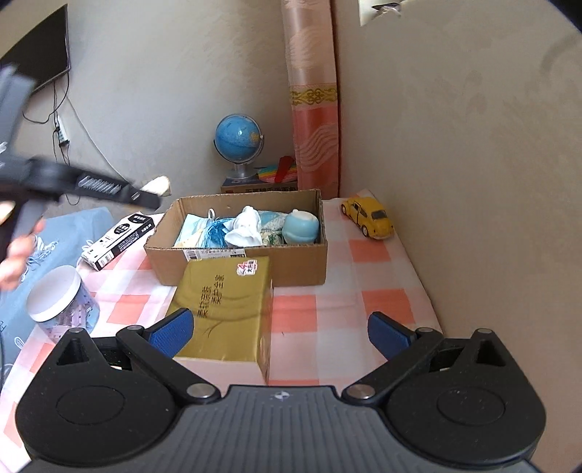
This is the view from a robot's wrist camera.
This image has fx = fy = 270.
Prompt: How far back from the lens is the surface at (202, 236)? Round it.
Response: 37 centimetres

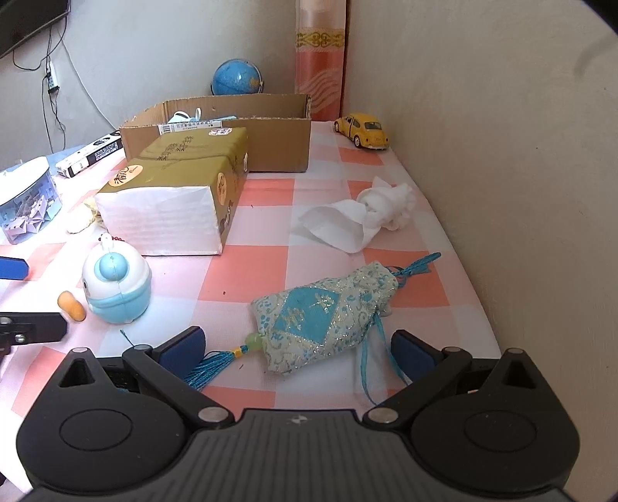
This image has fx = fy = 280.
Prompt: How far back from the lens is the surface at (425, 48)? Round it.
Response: 24 centimetres

